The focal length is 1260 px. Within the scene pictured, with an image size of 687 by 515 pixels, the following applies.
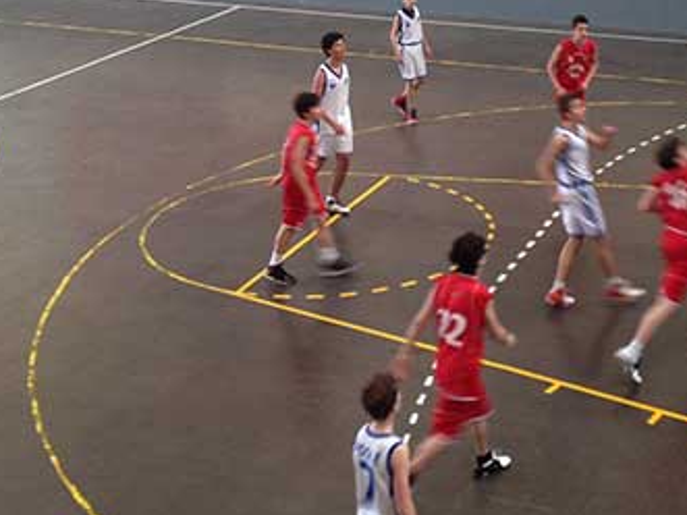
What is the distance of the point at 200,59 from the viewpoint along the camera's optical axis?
2044cm

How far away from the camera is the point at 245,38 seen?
21.8 m

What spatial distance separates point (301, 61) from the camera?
20.2 metres

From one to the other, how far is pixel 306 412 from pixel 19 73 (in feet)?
38.5

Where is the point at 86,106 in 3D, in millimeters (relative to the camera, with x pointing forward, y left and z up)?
(17823, 3542, 2089)

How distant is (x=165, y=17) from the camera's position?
23.4 metres

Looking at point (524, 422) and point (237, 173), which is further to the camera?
point (237, 173)

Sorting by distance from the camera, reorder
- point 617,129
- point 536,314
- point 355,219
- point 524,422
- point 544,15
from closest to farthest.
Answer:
point 524,422, point 536,314, point 355,219, point 617,129, point 544,15

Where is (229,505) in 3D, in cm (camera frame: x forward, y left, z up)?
(847, 74, -162)

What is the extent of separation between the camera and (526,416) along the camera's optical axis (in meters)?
9.35

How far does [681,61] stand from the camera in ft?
64.9

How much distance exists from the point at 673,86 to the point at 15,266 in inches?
403

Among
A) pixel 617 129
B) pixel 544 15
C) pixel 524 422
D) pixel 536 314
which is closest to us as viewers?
pixel 524 422

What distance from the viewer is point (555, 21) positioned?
73.2 ft

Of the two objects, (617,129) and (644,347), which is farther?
(617,129)

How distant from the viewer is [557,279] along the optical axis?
11086 millimetres

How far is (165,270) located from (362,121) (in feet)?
17.9

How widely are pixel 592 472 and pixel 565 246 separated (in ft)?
11.3

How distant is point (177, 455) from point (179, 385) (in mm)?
1087

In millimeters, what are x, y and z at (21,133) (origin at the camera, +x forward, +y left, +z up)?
(16706, 4126, 1601)

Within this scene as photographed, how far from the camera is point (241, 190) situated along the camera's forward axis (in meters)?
14.4

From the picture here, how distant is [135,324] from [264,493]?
305cm

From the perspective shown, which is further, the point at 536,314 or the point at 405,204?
the point at 405,204
